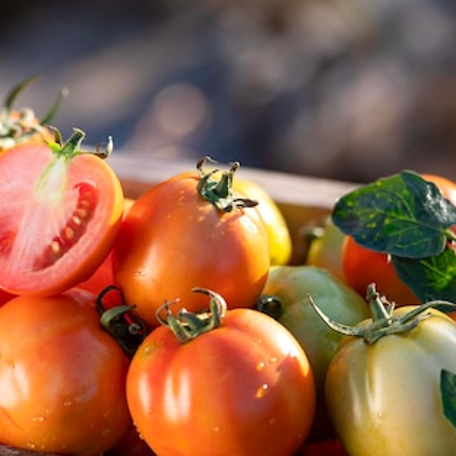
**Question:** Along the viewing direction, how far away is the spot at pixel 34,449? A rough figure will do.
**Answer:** 0.72 meters

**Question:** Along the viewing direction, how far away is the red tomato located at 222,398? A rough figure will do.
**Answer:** 0.67 meters

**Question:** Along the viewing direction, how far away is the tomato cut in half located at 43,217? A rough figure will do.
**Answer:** 0.71 meters

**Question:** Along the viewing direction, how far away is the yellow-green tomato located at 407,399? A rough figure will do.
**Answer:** 0.68 meters

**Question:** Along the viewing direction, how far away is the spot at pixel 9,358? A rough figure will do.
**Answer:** 0.71 meters

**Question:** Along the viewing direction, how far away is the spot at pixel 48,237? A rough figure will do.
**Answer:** 0.71 meters

